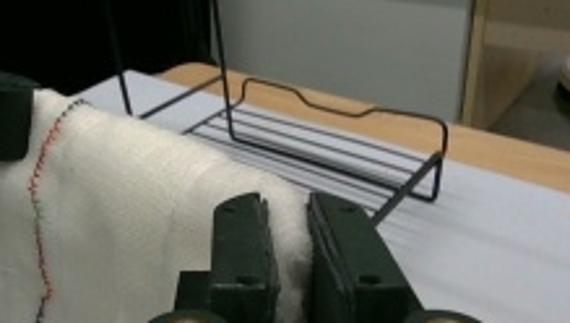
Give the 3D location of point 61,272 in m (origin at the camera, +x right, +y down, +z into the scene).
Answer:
(-0.069, 0.034, 0.167)

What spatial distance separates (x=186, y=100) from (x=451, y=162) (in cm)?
28.6

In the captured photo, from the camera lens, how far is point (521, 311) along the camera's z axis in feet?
1.074

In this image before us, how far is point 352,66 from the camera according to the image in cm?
172.8

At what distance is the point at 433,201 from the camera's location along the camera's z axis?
0.423 meters

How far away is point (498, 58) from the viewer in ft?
5.407

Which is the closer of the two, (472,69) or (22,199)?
(22,199)

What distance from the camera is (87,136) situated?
0.162 metres

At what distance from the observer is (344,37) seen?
1699mm

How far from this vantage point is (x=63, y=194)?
0.535 ft

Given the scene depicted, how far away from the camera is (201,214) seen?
4.72 inches

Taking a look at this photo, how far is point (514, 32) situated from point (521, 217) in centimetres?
117.7

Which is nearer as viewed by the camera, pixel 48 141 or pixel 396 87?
pixel 48 141

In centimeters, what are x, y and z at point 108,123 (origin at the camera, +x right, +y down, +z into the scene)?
(-5.2, -1.1, 16.3)

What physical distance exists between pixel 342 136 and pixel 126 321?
1.269 ft

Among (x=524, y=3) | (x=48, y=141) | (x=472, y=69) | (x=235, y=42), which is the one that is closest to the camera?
(x=48, y=141)

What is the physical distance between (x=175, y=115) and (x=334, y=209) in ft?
1.620

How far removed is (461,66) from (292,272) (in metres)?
1.529

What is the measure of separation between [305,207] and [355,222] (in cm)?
1.6

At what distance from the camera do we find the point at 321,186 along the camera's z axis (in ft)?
1.479

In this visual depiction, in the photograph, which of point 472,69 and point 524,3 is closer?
point 524,3

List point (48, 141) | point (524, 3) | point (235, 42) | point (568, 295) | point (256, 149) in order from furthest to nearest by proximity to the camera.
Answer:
1. point (235, 42)
2. point (524, 3)
3. point (256, 149)
4. point (568, 295)
5. point (48, 141)

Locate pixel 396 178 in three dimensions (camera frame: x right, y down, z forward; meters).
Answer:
(0.087, 0.014, 0.454)
